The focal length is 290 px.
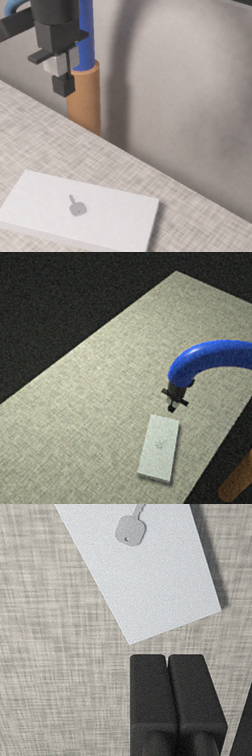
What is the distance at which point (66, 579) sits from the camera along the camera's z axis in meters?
0.327

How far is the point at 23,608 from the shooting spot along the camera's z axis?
0.346 meters

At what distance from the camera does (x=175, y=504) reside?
26.7cm

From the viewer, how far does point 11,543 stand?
1.001ft

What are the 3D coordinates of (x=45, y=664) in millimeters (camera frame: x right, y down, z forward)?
(-106, 45, 390)

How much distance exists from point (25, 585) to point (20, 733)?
0.254 m

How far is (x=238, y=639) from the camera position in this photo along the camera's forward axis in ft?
1.228

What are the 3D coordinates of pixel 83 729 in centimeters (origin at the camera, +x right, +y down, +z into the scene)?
(-6.6, 15.4, 46.0)

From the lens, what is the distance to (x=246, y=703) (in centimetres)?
132.7

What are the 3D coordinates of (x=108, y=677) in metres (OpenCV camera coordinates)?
(-0.024, 0.066, 0.405)

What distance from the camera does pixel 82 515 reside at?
27.0cm

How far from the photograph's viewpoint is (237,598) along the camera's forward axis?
343 millimetres

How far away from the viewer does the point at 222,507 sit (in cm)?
28.9
